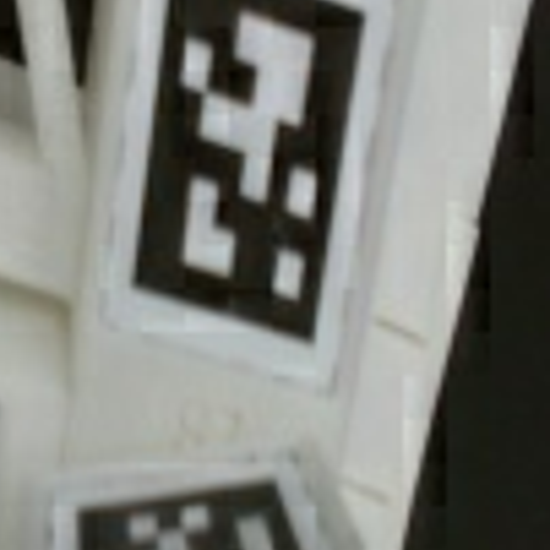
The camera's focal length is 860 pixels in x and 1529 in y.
[INFO] the spot at (231, 204) camera range: 0.087 m
[INFO] camera range to the spot at (24, 481): 0.086 m
[INFO] the spot at (35, 454) distance from lens: 0.086 m
[INFO] dist the spot at (35, 454) to the spot at (160, 215): 0.019 m
[INFO] the spot at (334, 530) camera distance: 0.072 m
[INFO] the spot at (95, 465) distance from viewpoint: 0.088 m
[INFO] the spot at (122, 405) depth: 0.088 m
